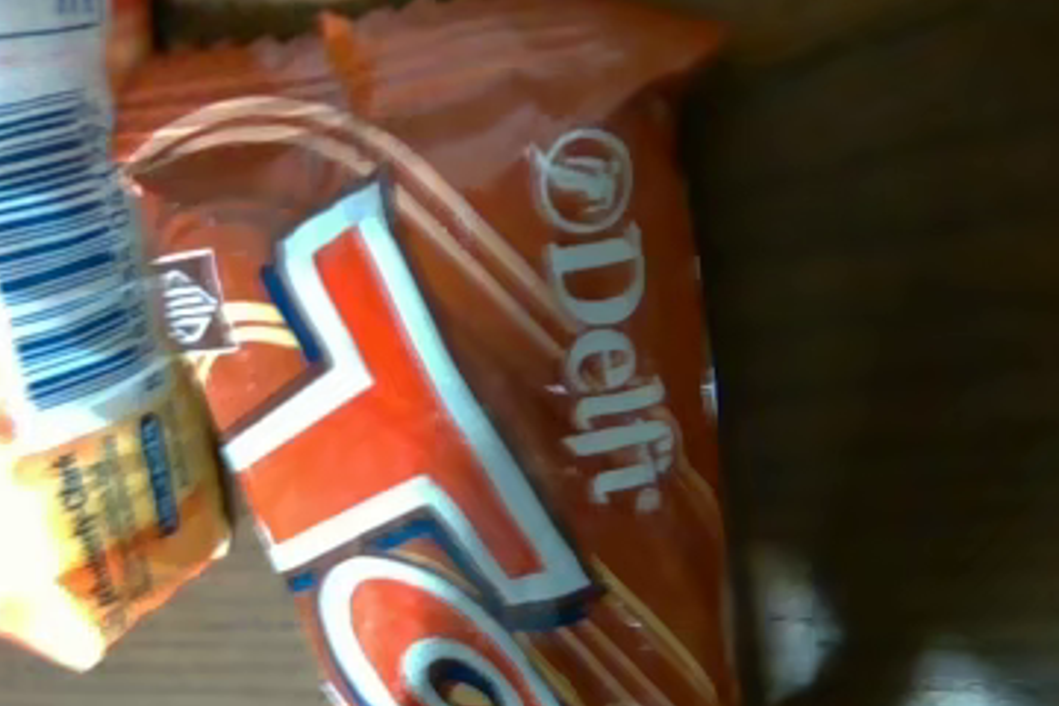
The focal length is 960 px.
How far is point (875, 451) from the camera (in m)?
0.077
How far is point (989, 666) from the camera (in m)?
0.080
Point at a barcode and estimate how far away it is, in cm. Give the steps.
Position in the image: (42, 189)
Opposite edges: (25, 100), (91, 395)
Apparent span = √((91 - 25)² + (395 - 100)²) = 302 px
Real span ≈ 2.6 cm
Distance from the camera = focal length · real span / apparent span = 960 · 2.6 / 302 = 8.3 cm
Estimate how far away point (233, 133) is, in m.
0.071
